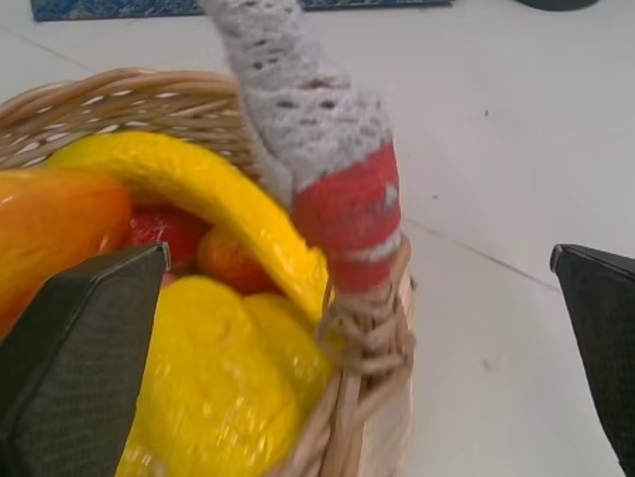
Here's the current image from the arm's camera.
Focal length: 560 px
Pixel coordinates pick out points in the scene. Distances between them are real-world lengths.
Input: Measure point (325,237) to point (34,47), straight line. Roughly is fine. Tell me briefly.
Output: The distance is about 0.45 m.
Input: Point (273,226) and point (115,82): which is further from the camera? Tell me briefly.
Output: The farther one is point (115,82).
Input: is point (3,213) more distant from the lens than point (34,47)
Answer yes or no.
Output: no
